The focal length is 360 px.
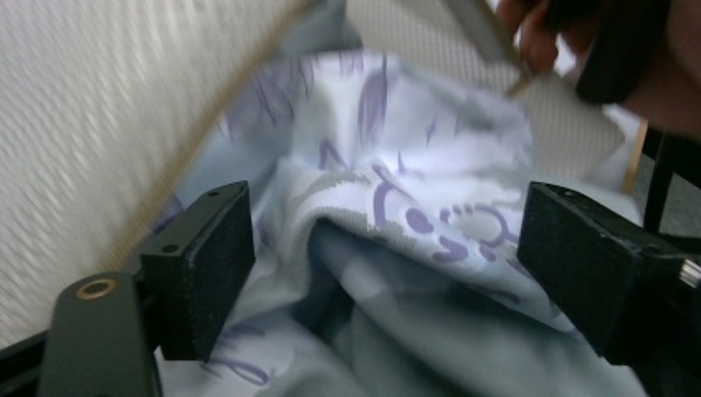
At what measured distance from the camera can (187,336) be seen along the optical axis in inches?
2.76

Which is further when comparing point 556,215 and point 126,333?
point 556,215

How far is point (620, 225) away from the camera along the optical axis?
0.246 feet

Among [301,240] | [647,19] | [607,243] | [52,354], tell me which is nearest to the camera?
[52,354]

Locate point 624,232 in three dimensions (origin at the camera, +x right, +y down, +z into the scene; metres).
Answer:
(0.056, 0.007, 0.073)

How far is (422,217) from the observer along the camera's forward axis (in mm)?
98

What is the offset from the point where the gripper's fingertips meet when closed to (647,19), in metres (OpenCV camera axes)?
(0.112, -0.081, 0.032)

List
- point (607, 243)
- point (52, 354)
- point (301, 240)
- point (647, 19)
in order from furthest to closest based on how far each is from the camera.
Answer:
point (647, 19) → point (301, 240) → point (607, 243) → point (52, 354)

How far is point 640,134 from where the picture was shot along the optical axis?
0.251 meters

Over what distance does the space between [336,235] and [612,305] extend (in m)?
0.070

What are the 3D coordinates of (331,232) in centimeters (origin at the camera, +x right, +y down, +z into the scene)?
(-0.6, 1.0, 11.2)

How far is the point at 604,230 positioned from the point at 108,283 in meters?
0.099

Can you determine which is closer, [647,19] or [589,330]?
[589,330]

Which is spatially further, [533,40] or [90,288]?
[533,40]

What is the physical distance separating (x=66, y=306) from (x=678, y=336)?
10.6 centimetres

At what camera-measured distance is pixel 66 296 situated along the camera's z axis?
0.214 feet

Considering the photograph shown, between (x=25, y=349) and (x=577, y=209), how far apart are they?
111 millimetres

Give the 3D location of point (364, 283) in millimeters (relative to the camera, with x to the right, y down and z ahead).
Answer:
(4, 25, 107)

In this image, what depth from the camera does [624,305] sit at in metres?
0.066

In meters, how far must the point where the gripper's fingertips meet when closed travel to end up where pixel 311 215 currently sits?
0.025

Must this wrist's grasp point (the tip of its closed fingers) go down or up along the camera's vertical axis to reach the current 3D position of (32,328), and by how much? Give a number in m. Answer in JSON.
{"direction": "down", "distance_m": 0.031}

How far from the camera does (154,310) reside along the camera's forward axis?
6.6 centimetres

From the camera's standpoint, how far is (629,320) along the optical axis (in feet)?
0.219

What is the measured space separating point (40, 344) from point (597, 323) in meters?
0.103

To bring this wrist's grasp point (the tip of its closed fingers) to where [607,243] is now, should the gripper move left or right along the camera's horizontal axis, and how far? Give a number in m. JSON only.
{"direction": "right", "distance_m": 0.042}

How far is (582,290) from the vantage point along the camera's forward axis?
7.7 centimetres

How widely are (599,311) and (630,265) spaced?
1.2cm
